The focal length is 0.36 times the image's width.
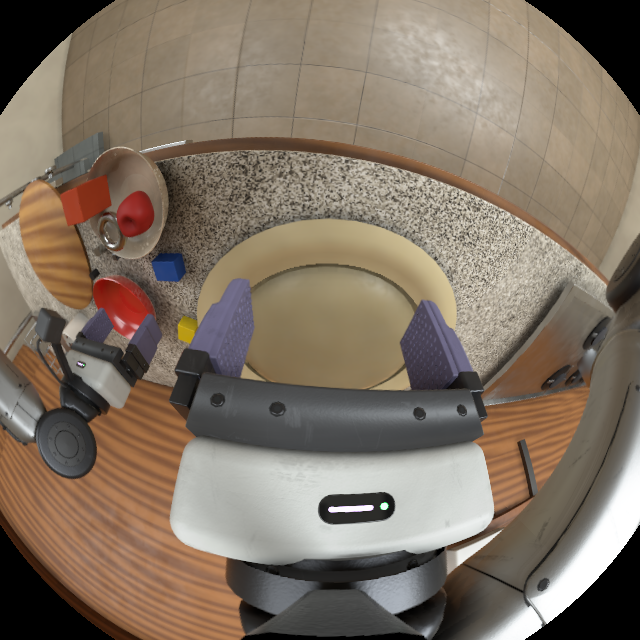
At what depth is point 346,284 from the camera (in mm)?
340

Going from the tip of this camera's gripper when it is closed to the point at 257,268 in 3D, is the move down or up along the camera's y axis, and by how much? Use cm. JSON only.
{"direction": "up", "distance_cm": 7.4}

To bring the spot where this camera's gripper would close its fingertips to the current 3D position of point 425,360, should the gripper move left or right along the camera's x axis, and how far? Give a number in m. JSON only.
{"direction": "right", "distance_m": 0.046}

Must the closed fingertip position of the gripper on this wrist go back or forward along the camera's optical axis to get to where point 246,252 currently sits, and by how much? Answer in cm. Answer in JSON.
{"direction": "forward", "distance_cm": 17.4}

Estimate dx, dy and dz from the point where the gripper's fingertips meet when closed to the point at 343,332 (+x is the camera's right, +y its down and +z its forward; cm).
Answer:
(3.3, 2.5, 26.4)

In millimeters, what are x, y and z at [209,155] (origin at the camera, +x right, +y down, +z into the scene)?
(-145, -216, 221)

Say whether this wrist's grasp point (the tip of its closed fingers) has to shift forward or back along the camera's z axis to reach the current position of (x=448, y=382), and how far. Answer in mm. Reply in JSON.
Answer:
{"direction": "back", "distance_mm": 44}

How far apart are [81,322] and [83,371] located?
0.524 m

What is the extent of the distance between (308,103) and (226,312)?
1.173 metres

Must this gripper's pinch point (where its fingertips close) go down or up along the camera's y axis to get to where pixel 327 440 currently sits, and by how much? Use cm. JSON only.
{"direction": "down", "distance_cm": 3.5}

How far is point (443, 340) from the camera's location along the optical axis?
9.8cm

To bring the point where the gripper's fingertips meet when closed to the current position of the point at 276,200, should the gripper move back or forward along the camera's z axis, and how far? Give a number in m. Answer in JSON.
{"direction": "forward", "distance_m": 0.141}

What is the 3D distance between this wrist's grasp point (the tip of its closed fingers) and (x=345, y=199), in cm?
20.9

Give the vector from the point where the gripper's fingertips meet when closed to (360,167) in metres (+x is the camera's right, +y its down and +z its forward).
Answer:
(0.042, -0.187, 0.108)

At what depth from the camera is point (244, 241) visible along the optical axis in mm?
298

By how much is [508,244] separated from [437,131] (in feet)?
3.172

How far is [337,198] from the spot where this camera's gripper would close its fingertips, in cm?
20.9

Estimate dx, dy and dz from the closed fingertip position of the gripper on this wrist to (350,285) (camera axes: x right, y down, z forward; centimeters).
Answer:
(3.8, -4.9, 21.0)

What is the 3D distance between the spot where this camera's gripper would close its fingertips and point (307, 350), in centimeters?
30.8

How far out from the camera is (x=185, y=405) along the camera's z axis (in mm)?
62
